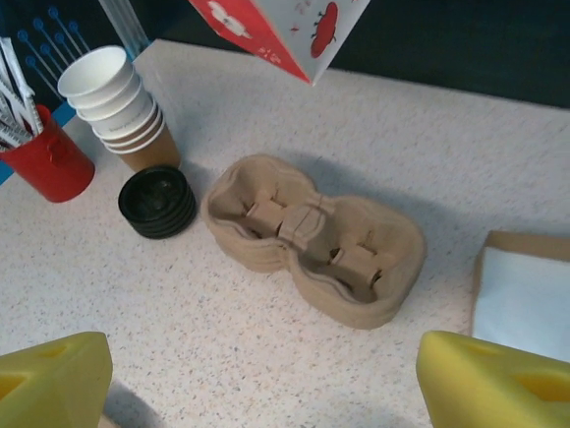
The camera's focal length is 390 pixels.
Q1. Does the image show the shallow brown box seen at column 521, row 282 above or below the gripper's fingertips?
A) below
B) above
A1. B) above

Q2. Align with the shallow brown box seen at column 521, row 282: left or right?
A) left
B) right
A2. B) right

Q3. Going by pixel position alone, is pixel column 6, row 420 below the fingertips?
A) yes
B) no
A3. A) yes

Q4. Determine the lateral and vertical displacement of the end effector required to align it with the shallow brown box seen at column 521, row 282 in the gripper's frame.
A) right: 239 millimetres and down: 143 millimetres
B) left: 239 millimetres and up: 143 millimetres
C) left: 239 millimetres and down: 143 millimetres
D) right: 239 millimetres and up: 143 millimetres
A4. A) right: 239 millimetres and down: 143 millimetres

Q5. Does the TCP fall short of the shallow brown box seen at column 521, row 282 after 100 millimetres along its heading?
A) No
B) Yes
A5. B) Yes

